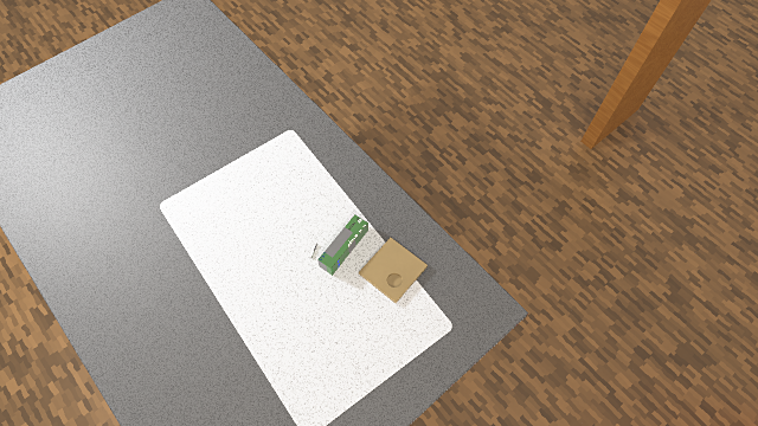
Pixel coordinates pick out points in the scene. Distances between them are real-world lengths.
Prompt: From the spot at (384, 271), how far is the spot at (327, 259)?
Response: about 0.114 meters

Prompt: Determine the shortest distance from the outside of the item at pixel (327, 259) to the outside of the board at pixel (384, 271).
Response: about 0.040 meters

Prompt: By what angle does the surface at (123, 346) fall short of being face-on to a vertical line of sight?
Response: about 0 deg

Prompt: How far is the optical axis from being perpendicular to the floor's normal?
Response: about 62 deg

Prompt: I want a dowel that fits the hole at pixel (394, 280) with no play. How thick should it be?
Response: about 0.030 meters

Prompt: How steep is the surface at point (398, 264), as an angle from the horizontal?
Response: about 0 deg

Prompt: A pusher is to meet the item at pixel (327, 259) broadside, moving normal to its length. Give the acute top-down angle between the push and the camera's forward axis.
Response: about 55 deg

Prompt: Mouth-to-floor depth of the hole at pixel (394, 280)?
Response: about 0.008 meters

